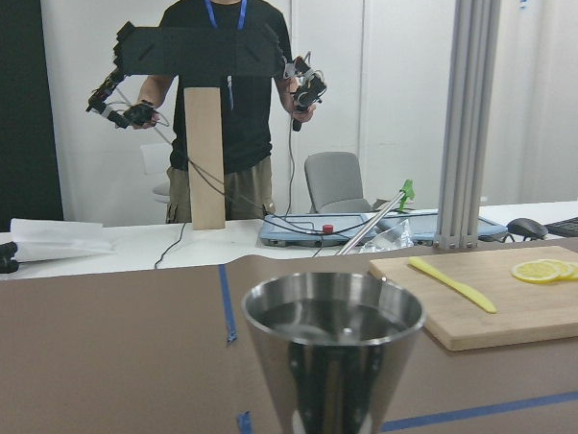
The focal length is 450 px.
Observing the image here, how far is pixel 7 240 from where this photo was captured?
119.4cm

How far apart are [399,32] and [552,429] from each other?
2529 millimetres

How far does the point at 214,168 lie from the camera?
50.04 inches

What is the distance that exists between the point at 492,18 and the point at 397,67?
2.024 metres

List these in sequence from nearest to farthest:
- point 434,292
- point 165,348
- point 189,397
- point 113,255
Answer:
1. point 189,397
2. point 165,348
3. point 434,292
4. point 113,255

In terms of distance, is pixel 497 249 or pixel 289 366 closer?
pixel 289 366

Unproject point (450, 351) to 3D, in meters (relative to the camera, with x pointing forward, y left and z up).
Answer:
(0.445, -0.162, -0.135)

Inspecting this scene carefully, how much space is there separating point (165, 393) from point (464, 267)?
1.436ft

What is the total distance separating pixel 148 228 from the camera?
1.330 m

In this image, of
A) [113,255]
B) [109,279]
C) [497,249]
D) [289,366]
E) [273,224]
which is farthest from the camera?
[273,224]

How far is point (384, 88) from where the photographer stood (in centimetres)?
258.9

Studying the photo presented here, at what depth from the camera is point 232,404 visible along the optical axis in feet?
1.220

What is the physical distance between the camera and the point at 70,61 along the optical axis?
7.409ft

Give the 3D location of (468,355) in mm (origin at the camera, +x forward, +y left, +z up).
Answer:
(438, -177, -137)

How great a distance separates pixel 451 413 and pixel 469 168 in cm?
46.0

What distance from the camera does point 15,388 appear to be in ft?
1.302

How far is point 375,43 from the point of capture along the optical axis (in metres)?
2.515

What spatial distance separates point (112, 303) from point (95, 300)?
0.093 feet

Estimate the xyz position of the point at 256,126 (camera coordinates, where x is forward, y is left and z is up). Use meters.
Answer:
(1.586, 0.114, 0.322)

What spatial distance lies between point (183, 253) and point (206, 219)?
21.7cm

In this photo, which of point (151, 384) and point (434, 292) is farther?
point (434, 292)

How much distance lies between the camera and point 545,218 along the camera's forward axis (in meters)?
1.374

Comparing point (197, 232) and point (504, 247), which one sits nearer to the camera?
point (504, 247)
